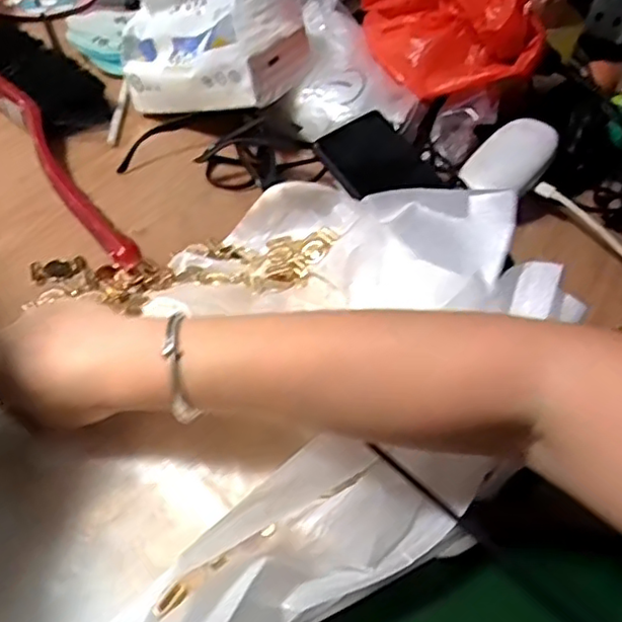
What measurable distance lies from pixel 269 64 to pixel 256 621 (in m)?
0.432

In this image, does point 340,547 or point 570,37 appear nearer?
point 340,547

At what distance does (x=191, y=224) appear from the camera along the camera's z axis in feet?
1.760

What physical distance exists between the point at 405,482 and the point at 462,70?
0.396 meters

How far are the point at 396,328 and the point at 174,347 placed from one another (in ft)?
0.346

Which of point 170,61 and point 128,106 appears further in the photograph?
point 128,106

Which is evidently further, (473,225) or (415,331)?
(473,225)

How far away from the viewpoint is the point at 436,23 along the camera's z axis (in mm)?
573

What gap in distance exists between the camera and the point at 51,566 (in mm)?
303

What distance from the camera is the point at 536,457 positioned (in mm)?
284

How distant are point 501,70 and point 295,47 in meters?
0.177

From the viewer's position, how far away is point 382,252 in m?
0.412

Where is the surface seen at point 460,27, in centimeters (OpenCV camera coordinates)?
(12.8, -24.4, 56.3)

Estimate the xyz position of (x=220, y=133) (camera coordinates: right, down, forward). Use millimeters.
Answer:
(-88, -172, 619)

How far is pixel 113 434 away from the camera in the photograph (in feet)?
1.198

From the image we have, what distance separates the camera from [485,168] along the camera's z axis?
554 millimetres

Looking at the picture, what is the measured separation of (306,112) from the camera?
581mm

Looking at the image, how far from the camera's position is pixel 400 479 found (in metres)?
0.343

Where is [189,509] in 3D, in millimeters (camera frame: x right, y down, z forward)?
(-64, 105, 334)

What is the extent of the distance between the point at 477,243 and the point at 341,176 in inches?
6.08

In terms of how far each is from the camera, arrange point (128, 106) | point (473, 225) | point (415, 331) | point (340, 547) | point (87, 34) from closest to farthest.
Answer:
point (415, 331) → point (340, 547) → point (473, 225) → point (128, 106) → point (87, 34)

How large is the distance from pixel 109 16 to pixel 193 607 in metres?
0.701

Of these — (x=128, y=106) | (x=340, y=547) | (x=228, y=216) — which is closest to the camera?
(x=340, y=547)
